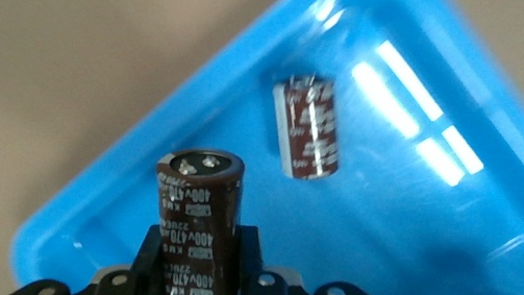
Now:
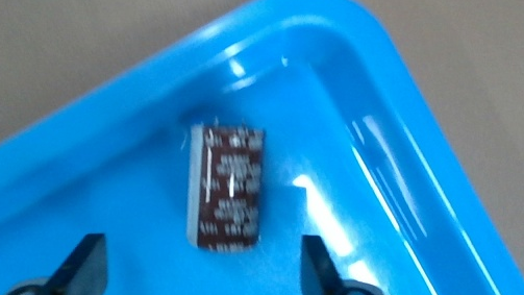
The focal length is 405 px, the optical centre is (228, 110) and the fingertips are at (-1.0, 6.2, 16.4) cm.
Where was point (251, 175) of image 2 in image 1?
[327, 120]
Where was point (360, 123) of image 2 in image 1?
[415, 50]
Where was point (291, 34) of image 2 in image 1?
out of view
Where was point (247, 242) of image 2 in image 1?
[331, 169]
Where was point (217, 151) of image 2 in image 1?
[297, 106]
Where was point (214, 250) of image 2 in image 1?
[307, 178]
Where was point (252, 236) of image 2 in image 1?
[334, 163]
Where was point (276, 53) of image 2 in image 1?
[336, 9]
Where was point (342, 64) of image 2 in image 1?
[393, 8]
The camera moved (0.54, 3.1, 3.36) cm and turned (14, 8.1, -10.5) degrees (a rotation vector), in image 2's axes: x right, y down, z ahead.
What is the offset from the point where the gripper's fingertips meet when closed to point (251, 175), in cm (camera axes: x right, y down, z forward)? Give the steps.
Same point in image 1: (327, 120)
Lens distortion: small
Corrected for the turn = (327, 120) rotated by (-14, -8.1, 10.5) degrees = (258, 233)
Disparity in y = 233 - 175 = 58 px
Pixels from centre = 233 - 110 = 123 px
Depth = (focal length × move down - pixels from centre × move ahead) / disparity = (405 × 3.1 - 123 × 3.36) / 58 = (1255.5 - 413.28) / 58 = 842.22 / 58 = 14.5 cm
Right of the camera = (x - centre x) × depth / focal length = (251 - 228) × 14.5 / 405 = 0.8 cm
Down from the camera = (y - centre y) × depth / focal length = (175 - 110) × 14.5 / 405 = 2.3 cm
Offset = (right, down, depth) - fingertips = (0.8, 2.3, 14.5) - (-1.0, 6.2, 16.4) = (1.8, -3.9, -1.9) cm
Would the fingertips close on that exact spot? no
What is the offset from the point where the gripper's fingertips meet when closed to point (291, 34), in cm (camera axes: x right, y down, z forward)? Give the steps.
Same point in image 1: out of view, so can't triangulate
Depth ≈ 15.2 cm
Right of the camera = (x - centre x) × depth / focal length = (291 - 228) × 15.2 / 405 = 2.4 cm
Down from the camera = (y - centre y) × depth / focal length = (34 - 110) × 15.2 / 405 = -2.9 cm
Offset = (right, down, depth) - fingertips = (2.4, -2.9, 15.2) - (-1.0, 6.2, 16.4) = (3.4, -9.1, -1.2) cm
Would the fingertips close on that exact spot? no
